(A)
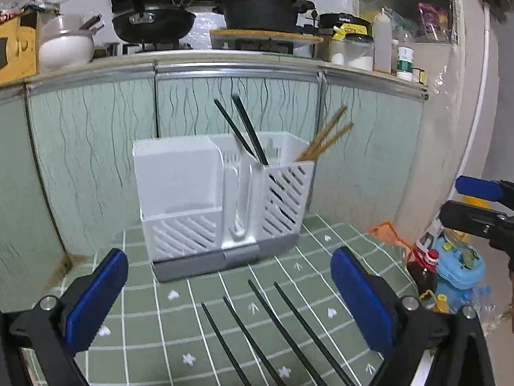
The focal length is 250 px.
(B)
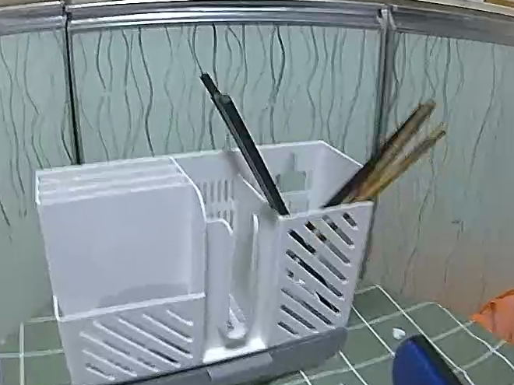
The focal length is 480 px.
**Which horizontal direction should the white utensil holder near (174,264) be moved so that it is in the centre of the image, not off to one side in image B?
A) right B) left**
A

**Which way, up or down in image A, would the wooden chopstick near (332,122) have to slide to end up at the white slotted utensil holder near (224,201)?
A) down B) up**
A

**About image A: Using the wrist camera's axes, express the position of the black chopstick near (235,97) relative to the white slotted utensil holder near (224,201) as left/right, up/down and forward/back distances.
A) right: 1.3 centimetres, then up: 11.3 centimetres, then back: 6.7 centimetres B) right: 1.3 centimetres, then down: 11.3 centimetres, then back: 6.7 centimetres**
A

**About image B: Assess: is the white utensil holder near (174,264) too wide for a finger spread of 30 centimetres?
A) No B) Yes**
A

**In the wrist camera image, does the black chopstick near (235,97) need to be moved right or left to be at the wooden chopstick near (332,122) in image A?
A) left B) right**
B

